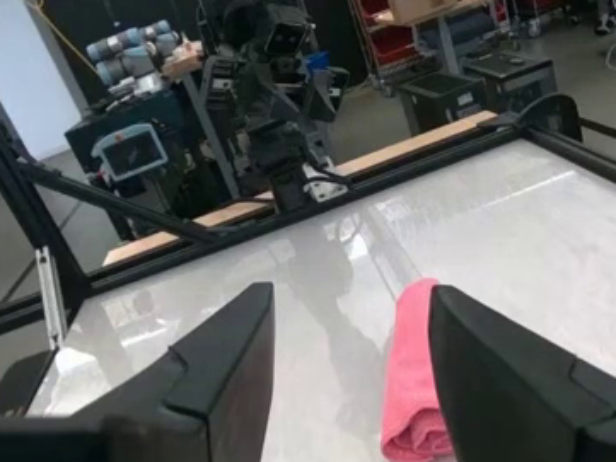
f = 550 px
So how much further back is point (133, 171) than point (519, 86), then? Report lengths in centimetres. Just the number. 45.8
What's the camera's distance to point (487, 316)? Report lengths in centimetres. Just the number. 9.0
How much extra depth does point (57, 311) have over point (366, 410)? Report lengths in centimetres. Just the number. 29.7
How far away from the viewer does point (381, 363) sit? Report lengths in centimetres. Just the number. 50.8
